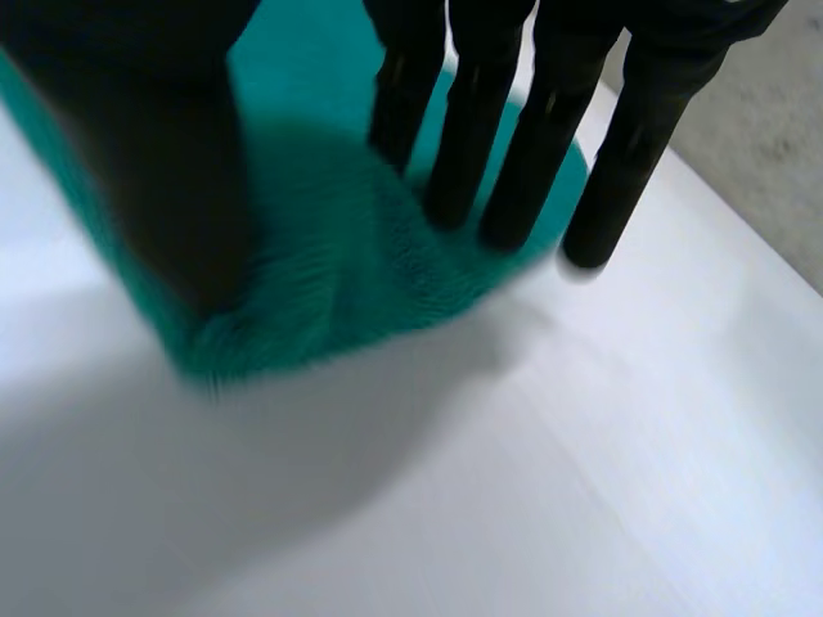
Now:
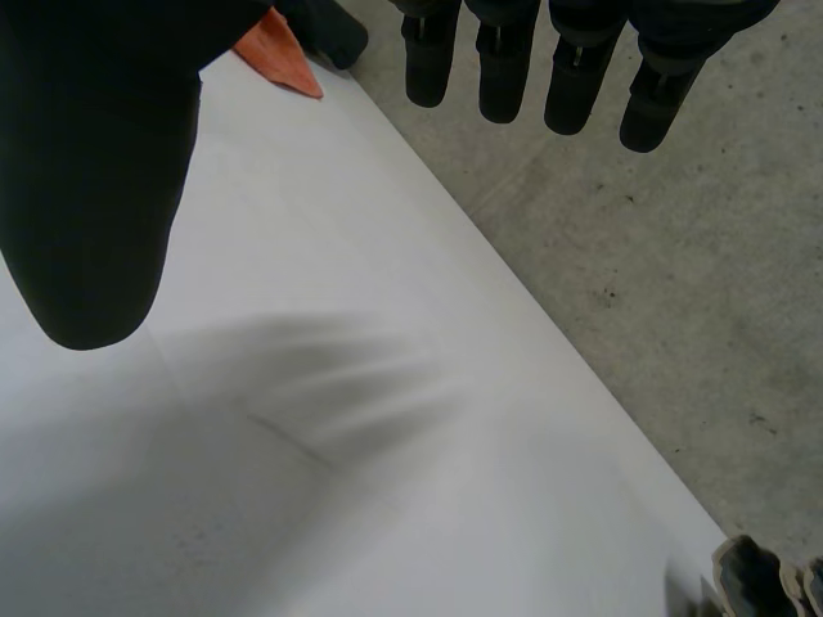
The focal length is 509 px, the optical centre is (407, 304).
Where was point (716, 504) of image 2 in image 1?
out of view
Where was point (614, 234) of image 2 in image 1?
[792, 88]
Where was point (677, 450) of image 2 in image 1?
out of view
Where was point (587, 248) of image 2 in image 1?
[755, 111]
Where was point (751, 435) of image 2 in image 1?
out of view
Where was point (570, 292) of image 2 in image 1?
[734, 165]
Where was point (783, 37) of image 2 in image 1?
out of view
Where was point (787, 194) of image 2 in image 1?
out of view
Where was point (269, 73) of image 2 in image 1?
out of view
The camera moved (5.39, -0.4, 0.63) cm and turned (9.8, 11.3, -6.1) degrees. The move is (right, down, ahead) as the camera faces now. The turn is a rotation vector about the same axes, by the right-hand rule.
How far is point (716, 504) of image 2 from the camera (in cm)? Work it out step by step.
Match in image 1: out of view, so can't triangulate
Depth by eye ≈ 56.7 cm
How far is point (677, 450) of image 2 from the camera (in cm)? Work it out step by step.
Match in image 1: out of view, so can't triangulate
Depth by eye ≈ 58.7 cm
